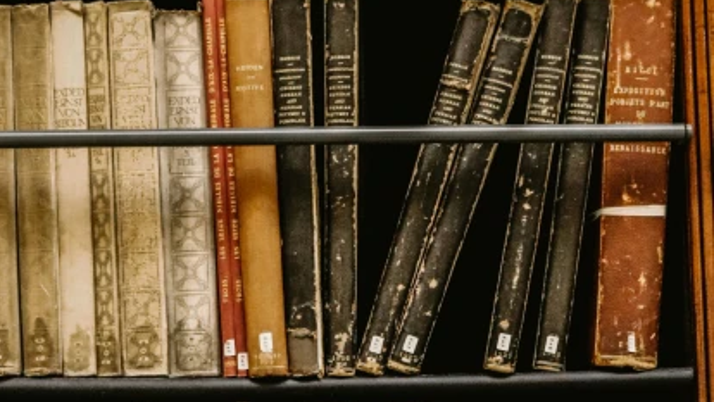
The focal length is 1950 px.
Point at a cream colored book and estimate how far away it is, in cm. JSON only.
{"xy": [73, 192], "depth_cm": 160.3}
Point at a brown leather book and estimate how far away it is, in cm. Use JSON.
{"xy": [633, 176], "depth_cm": 159.9}
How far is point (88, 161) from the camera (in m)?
1.606
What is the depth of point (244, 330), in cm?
159.6
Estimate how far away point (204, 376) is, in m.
1.592
